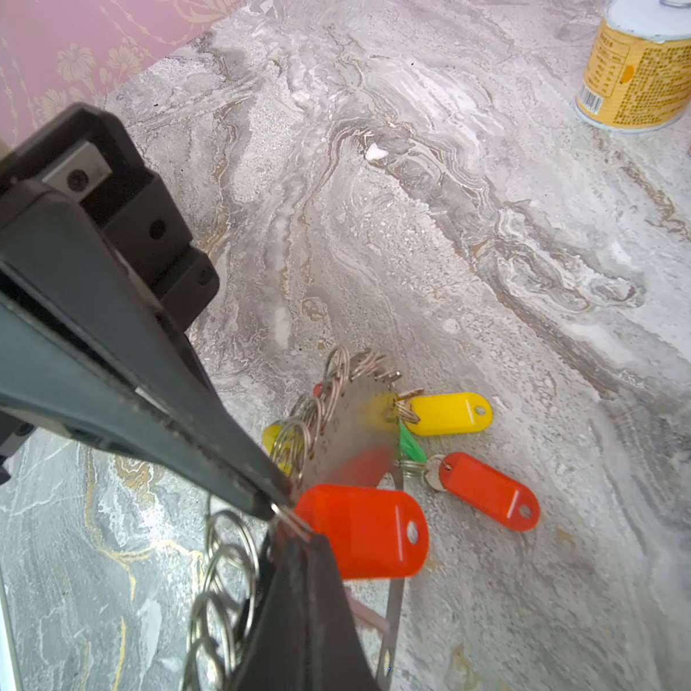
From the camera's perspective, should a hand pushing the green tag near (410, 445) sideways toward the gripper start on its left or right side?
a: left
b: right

b

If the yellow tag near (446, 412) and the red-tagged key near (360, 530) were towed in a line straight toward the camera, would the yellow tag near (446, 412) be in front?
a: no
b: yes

a

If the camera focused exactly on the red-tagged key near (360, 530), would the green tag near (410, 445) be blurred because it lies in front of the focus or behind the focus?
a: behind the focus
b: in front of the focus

a

